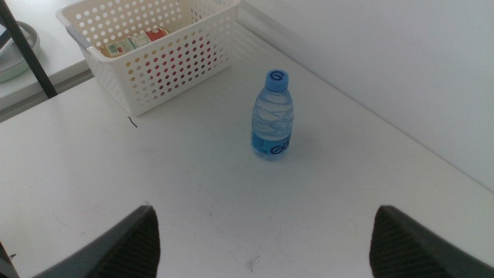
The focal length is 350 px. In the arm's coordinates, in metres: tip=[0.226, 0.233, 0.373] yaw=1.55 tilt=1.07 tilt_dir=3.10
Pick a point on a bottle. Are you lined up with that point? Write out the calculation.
Bottle: at (272, 116)
Going straight down, the gripper lands: below the image
Error right in the image: about 0.037 m
Error up in the image: about 0.302 m
Image right, in the arm's axes = (cos(yaw), sin(yaw)) = (cos(1.55), sin(1.55)) = (0.021, 1.000)
Image up, in the arm's axes = (-sin(yaw), cos(yaw)) = (-1.000, 0.021)
Move = error right * image right + error up * image up = 0.037 * (0.021, 1.000) + 0.302 * (-1.000, 0.021) = (-0.301, 0.043) m
New position = tip + move = (0.226, 0.233) + (-0.301, 0.043) = (-0.075, 0.276) m
Distance to move = sqrt((-0.301)^2 + 0.043^2) = 0.304 m
Lined up (within 0.02 m)? 0.304 >= 0.02, so no
